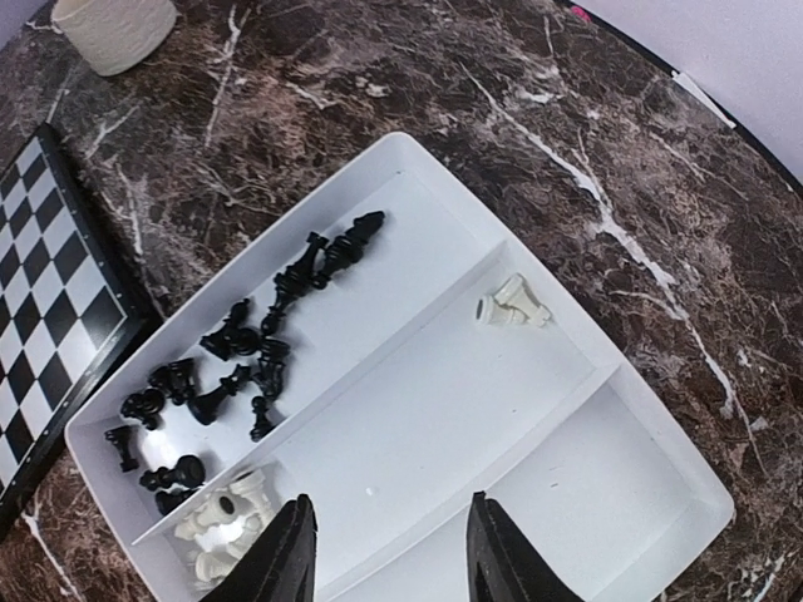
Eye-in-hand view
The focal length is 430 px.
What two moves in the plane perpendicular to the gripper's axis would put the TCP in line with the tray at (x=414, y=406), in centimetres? right 1.2, then down 5.2
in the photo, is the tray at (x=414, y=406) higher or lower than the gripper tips higher
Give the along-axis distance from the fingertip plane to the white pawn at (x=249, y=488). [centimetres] 7.8
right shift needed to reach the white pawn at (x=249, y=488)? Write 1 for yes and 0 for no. 0
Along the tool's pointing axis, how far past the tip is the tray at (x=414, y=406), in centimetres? 10.7
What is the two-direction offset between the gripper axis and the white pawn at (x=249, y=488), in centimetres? left 7.4, then down 8.8
